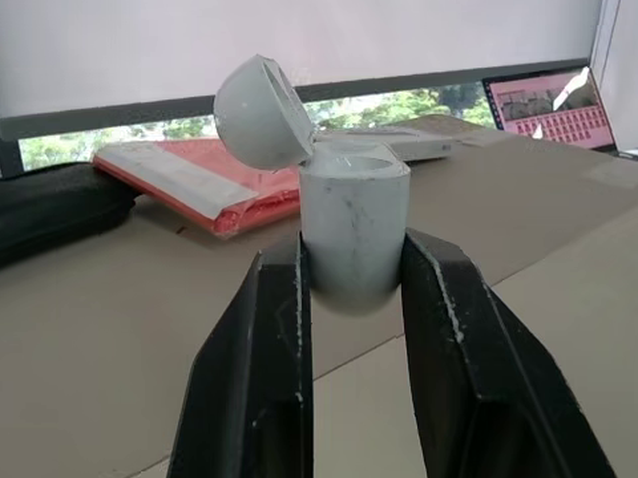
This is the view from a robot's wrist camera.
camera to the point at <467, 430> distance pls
The depth is 6 centimeters.
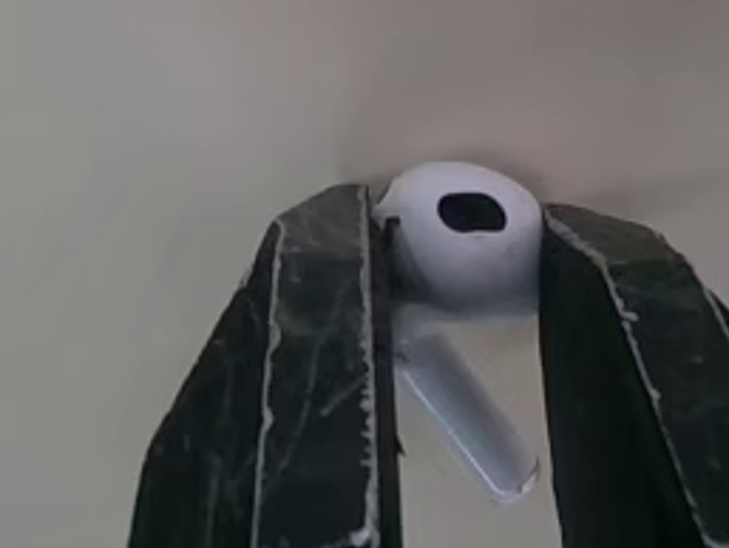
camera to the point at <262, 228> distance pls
The depth is 10 centimeters.
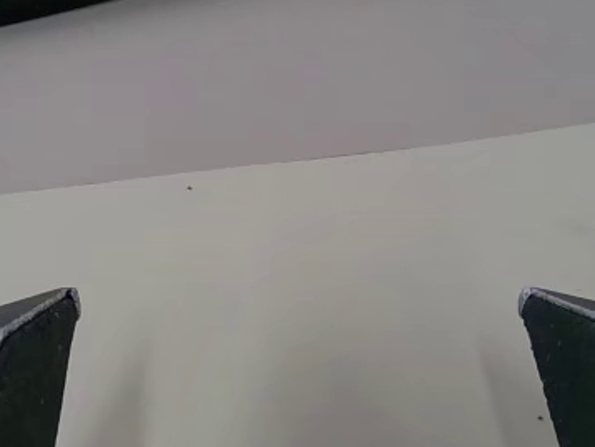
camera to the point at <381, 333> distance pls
The depth is 14 centimeters.
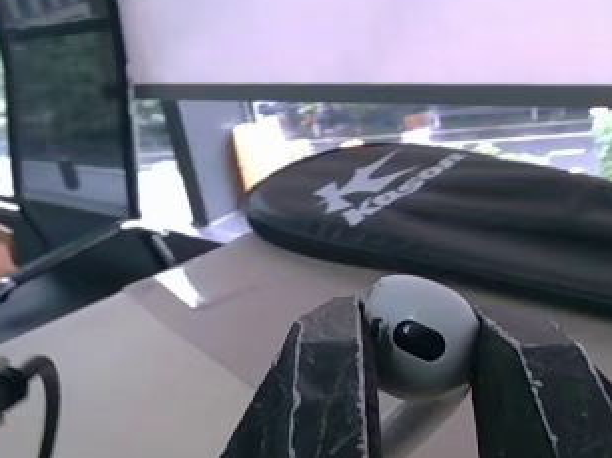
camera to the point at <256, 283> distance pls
The depth is 67 centimeters.
